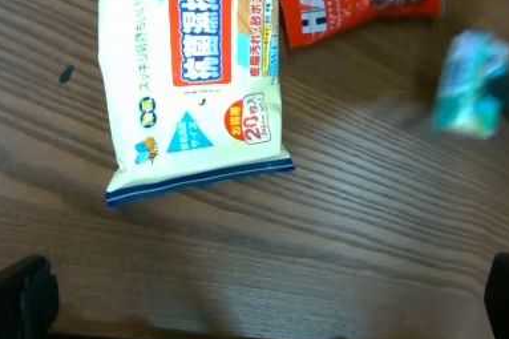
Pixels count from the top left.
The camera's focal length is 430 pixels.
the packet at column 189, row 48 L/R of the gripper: left
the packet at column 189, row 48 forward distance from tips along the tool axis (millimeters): 204
